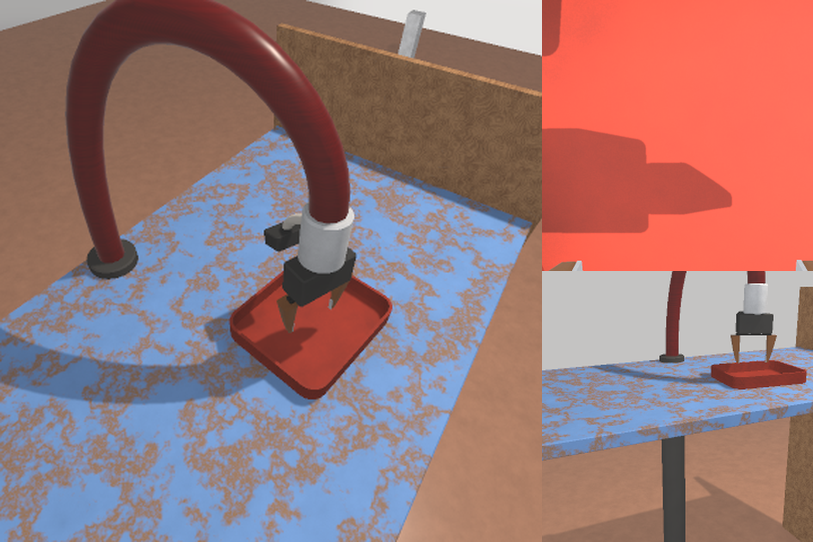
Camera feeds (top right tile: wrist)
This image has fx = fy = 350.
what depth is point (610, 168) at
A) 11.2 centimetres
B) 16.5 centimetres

B

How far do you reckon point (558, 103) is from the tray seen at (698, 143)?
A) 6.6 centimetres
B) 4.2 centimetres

A

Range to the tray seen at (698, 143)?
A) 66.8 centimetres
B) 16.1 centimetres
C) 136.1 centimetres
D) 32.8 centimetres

B

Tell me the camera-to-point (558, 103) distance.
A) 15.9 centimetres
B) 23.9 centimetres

A

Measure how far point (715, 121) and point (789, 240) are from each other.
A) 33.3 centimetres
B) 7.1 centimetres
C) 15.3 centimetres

B

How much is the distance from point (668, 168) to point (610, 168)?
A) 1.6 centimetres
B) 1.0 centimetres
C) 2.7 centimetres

C

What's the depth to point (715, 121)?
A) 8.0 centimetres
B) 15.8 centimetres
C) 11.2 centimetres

B

